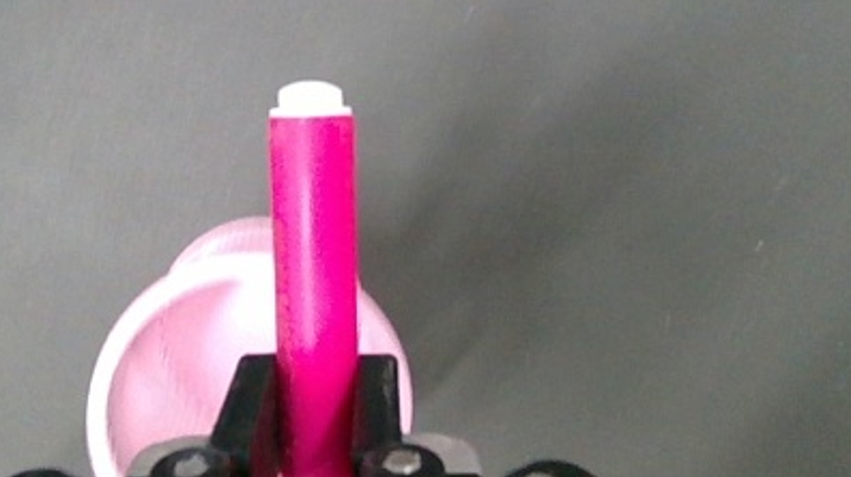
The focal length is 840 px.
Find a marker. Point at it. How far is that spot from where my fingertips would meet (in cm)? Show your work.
Where the fingertips would meet: pixel (319, 440), depth: about 16.4 cm
Marker: pixel (316, 246), depth: about 14.6 cm
Forward = object depth - fingertip depth = 14.6 - 16.4 = -1.8 cm
Right of the fingertips: about 0.1 cm
Down from the fingertips: about -4.1 cm
Total distance = sqrt(forward^2 + right^2 + down^2) = sqrt((-1.8)^2 + 0.1^2 + (-4.1)^2) = 4.5 cm
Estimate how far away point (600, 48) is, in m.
0.339
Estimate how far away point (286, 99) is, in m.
0.150
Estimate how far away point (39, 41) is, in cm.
31.5
